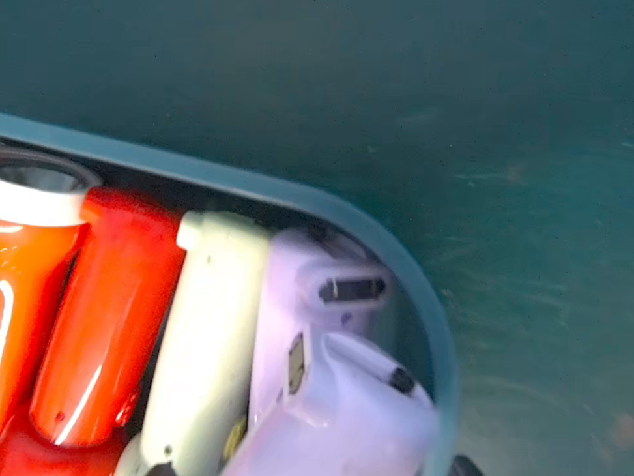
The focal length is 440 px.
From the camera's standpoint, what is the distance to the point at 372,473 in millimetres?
98

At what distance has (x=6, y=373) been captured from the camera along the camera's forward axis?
0.158 m

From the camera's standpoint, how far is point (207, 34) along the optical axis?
0.557ft

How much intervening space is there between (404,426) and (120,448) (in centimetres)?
11.7

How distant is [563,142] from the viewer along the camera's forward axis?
0.528 feet

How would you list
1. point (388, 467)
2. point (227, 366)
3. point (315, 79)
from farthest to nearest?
point (315, 79)
point (227, 366)
point (388, 467)

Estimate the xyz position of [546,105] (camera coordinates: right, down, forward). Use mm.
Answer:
(80, -43, 160)

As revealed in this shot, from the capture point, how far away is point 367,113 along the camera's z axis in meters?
0.166

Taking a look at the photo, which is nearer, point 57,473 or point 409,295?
point 409,295

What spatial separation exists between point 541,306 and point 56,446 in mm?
183

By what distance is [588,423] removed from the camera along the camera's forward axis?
169 mm

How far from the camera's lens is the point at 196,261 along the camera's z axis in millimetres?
147

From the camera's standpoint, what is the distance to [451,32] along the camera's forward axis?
0.529 ft

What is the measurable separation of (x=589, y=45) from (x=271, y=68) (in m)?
0.111

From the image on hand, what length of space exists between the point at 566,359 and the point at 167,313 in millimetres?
151

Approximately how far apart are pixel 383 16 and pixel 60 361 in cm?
16.3

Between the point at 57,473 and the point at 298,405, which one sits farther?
the point at 57,473

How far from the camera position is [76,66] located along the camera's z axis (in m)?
0.176

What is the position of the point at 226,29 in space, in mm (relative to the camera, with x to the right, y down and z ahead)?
(-35, -74, 169)

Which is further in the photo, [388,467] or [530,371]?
[530,371]

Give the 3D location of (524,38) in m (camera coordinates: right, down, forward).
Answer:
(0.072, -0.065, 0.159)

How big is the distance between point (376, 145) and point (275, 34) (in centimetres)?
5.4

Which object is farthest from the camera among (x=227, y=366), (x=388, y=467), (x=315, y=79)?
(x=315, y=79)
